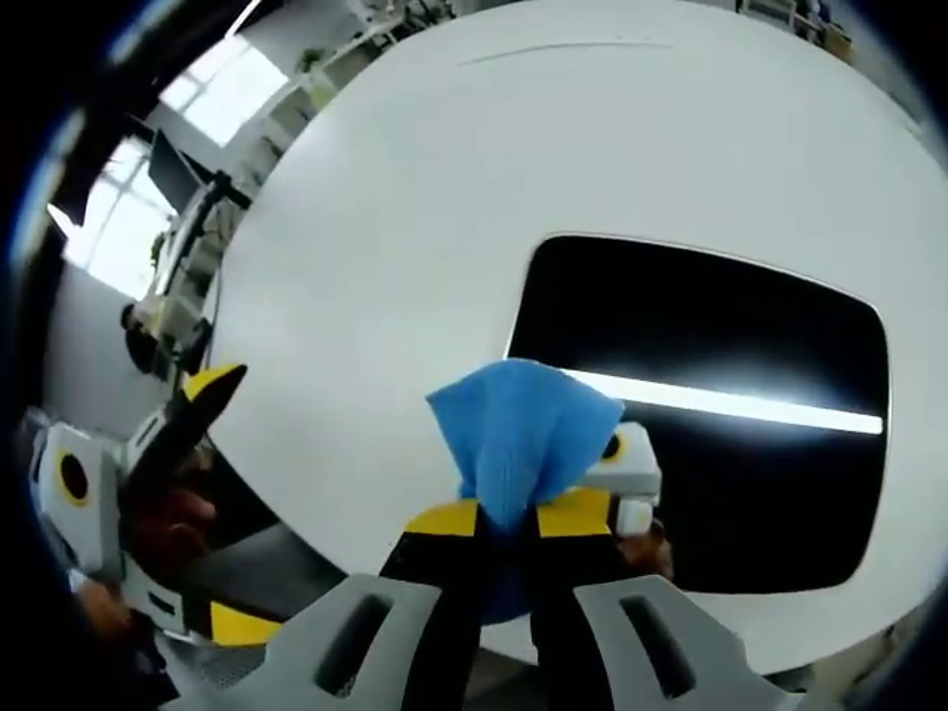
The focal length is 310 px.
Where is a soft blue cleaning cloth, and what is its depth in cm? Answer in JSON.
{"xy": [525, 428], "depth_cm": 10.2}
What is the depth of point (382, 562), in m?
0.147
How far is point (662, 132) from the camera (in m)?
0.155
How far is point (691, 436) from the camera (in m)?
0.109
